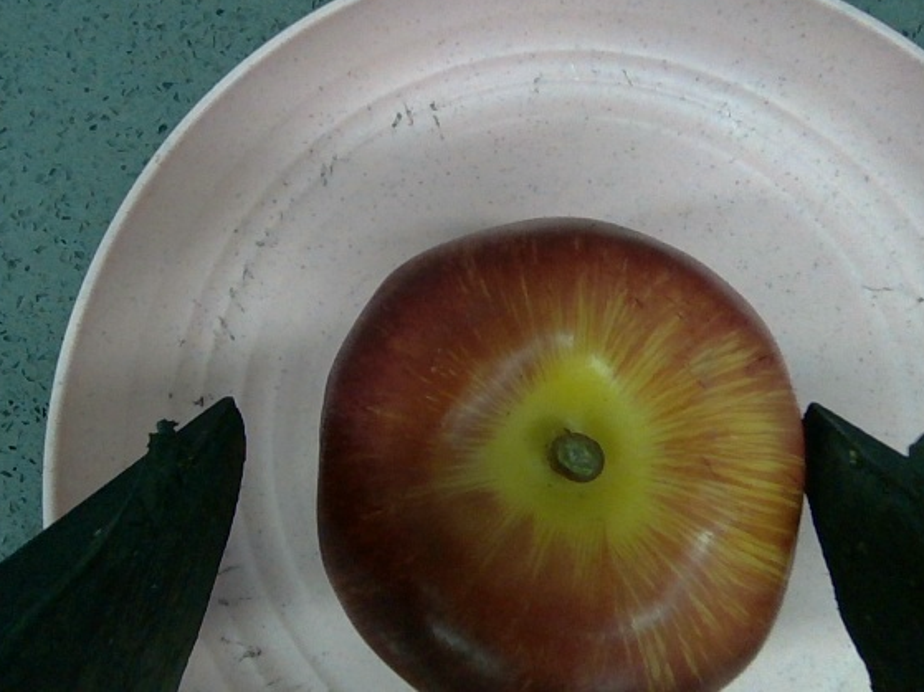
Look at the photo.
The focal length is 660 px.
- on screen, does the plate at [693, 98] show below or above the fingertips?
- above
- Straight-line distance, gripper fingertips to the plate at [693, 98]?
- 4 inches
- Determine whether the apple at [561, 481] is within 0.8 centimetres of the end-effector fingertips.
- nope
